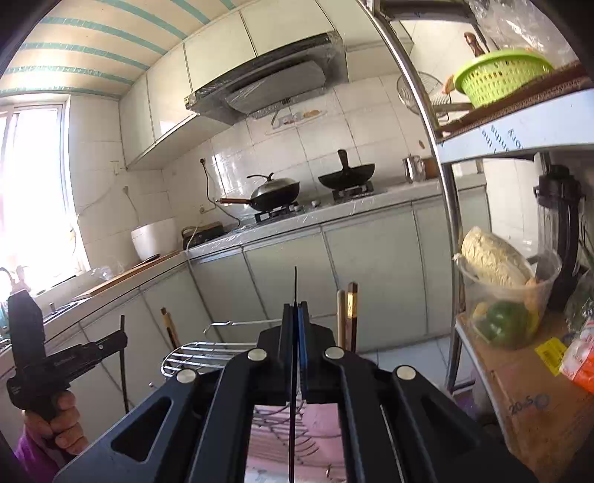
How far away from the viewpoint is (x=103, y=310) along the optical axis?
645 millimetres

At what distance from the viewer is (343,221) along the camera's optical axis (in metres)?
0.915

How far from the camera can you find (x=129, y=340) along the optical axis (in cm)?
72.5

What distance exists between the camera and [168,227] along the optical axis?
1.258 m

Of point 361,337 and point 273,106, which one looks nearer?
point 361,337

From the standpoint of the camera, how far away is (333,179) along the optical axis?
3.522 feet

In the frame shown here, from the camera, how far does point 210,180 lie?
1.613 metres

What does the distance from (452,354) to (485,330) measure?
0.222m

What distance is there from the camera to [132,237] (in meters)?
1.222

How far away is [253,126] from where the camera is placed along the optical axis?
1.420 metres

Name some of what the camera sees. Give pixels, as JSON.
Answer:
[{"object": "window", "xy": [33, 178]}]

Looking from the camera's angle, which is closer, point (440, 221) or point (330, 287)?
point (440, 221)

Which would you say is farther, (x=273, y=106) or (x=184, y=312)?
(x=273, y=106)

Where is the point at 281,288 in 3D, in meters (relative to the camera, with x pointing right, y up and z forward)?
(-0.066, -0.170, 1.075)

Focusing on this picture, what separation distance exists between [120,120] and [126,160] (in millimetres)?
396

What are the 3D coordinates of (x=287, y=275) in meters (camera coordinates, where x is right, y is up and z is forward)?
(-0.036, -0.107, 1.047)

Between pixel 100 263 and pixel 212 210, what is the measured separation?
94.4cm

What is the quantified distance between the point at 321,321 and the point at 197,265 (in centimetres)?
71.8
